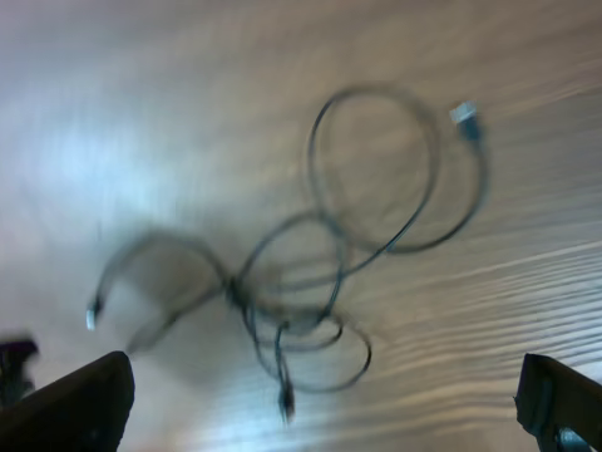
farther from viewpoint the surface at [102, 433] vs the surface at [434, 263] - The surface at [434, 263].
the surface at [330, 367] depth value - 15.1 inches.
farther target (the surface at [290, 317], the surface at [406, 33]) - The surface at [290, 317].
